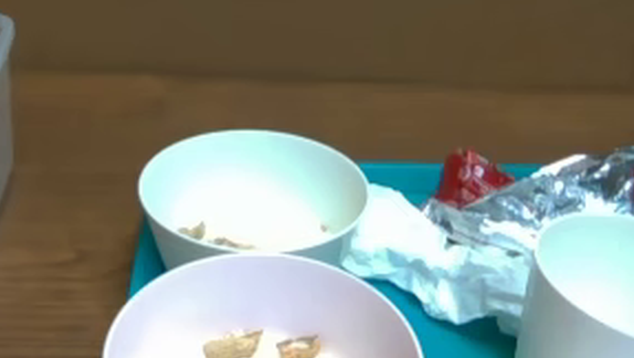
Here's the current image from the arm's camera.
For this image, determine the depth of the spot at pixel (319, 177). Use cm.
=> 41.2 cm.
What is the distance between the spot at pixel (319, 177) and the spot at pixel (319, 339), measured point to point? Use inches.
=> 4.6 in.
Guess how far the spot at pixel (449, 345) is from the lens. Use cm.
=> 34.9 cm.
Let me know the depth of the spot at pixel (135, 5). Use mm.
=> 567 mm.
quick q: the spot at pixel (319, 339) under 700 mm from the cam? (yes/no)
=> Yes.
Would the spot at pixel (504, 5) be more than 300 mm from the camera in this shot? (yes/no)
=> Yes.
